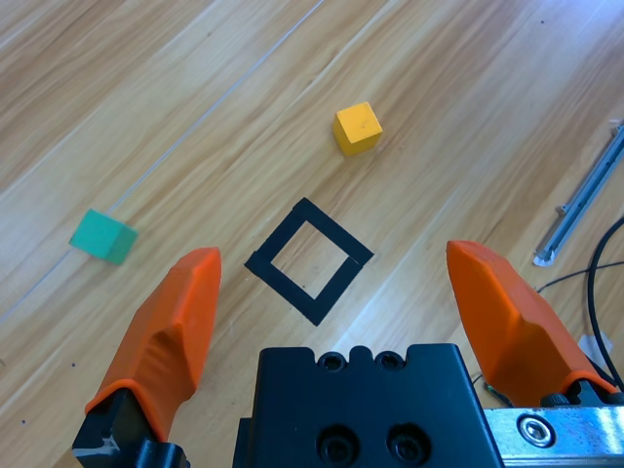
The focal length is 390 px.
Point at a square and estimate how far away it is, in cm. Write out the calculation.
Position in the image: (290, 290)
Edges: (274, 230), (344, 289)
Size in pixels = sqrt((344 - 274)^2 + (289 - 230)^2) = 92 px
True size ≈ 10.1 cm
Depth = focal length * true size / size in pixels = 390 * 10.1 / 92 = 42.8 cm
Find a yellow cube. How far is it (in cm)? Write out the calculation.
Position in the image: (357, 128)
Edges: (335, 139), (377, 118)
Size in pixels = sqrt((377 - 335)^2 + (139 - 118)^2) = 47 px
True size ≈ 5.3 cm
Depth = focal length * true size / size in pixels = 390 * 5.3 / 47 = 44.0 cm
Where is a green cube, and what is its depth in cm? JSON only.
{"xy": [102, 237], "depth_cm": 37.7}
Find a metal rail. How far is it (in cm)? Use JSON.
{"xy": [584, 200], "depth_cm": 44.3}
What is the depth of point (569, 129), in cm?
47.6
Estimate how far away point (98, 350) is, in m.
0.393
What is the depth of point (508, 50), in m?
0.496
